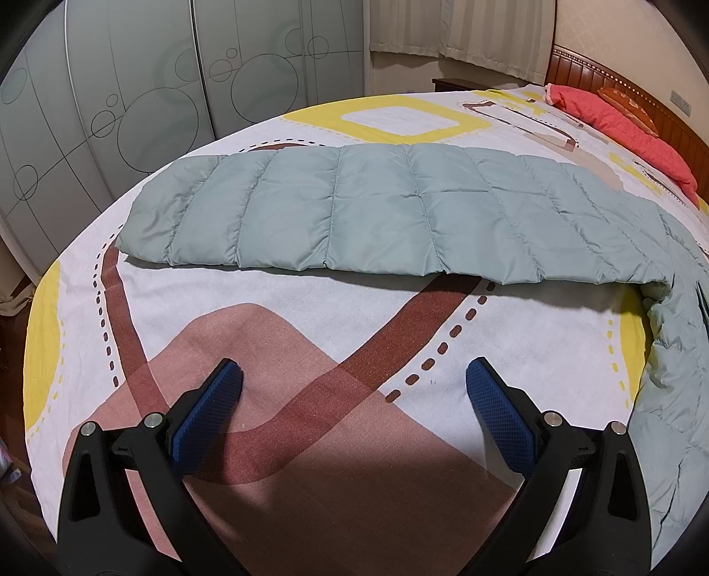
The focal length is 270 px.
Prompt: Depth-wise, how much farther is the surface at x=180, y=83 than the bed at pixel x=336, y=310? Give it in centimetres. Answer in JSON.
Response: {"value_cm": 83.5}

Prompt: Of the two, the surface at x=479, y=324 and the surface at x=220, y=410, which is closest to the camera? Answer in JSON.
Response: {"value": "surface at x=220, y=410"}

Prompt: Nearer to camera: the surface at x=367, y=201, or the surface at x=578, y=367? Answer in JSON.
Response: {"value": "surface at x=578, y=367"}

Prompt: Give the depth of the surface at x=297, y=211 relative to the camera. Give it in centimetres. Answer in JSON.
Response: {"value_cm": 15.5}

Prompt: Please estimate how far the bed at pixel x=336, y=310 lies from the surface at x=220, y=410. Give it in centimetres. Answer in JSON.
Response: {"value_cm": 6.7}

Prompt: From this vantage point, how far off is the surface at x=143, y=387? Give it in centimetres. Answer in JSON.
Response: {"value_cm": 9.6}

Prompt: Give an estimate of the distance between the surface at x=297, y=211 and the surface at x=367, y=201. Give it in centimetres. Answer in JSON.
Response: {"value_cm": 4.2}

